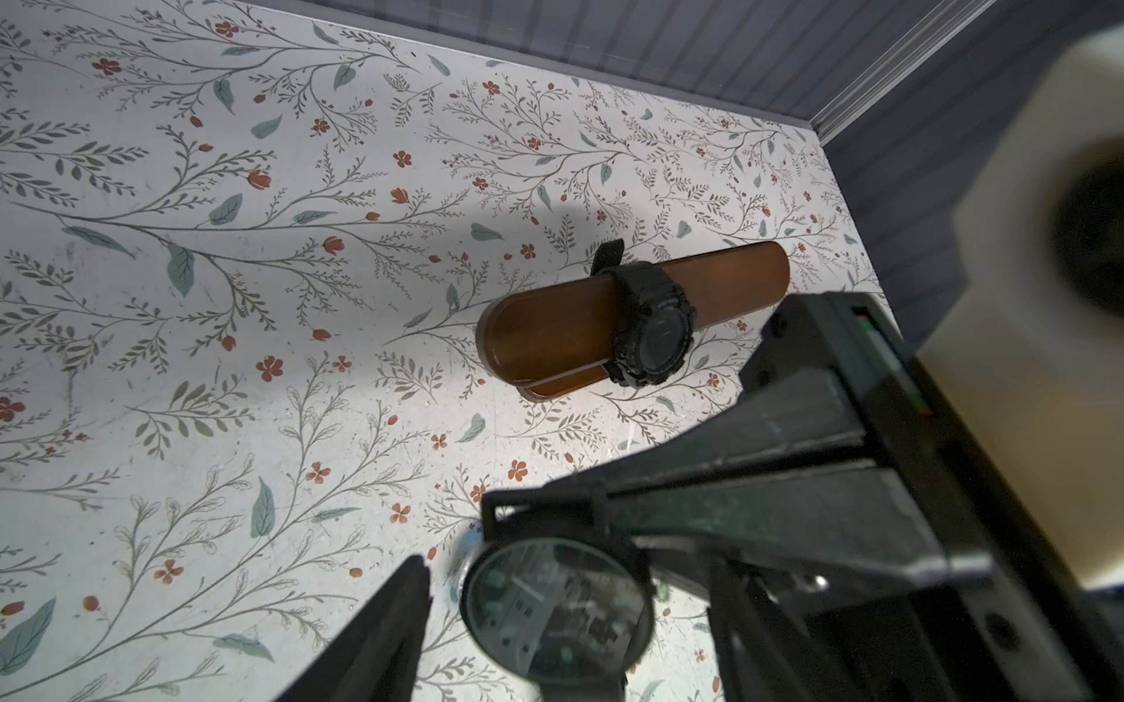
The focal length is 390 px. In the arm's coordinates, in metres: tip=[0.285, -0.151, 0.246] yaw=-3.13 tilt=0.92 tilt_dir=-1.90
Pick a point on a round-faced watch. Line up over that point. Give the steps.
Round-faced watch: at (556, 608)
Where the gripper would land: (561, 573)
Offset right in the picture ≈ -0.005 m
Offset up in the picture ≈ -0.005 m
Picture right, in the arm's axes = (cos(yaw), sin(yaw)) = (cos(-3.13), sin(-3.13)) = (-1.000, -0.012)
Picture up, in the arm's axes = (-sin(yaw), cos(yaw)) = (0.012, -1.000)
Move = offset right × picture right + offset up × picture up = -0.005 × (-1.000, -0.012) + (-0.005) × (0.012, -1.000) = (0.005, 0.005) m
Goal = tip + move = (0.285, -0.151) + (0.005, 0.005) = (0.290, -0.146) m
Length of the move = √(0.005² + 0.005²) = 0.007 m
Lined up before the move (within 0.02 m)? 0.007 < 0.02, so yes
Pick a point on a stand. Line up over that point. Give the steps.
Stand: at (547, 332)
Where the gripper would land: (561, 573)
Offset right in the picture ≈ 0.023 m, after correcting for the viewing angle (in raw pixels, the point is left of the landing spot)
Offset up in the picture ≈ 0.093 m
Picture right, in the arm's axes = (cos(yaw), sin(yaw)) = (cos(-3.13), sin(-3.13)) = (-1.000, -0.012)
Picture up, in the arm's axes = (-sin(yaw), cos(yaw)) = (0.012, -1.000)
Move = offset right × picture right + offset up × picture up = 0.023 × (-1.000, -0.012) + 0.093 × (0.012, -1.000) = (-0.022, -0.093) m
Goal = tip + move = (0.285, -0.151) + (-0.022, -0.093) = (0.263, -0.244) m
Length of the move = √((-0.022)² + (-0.093)²) = 0.096 m
Lined up before the move (within 0.02 m)? 0.096 ≥ 0.02, so no
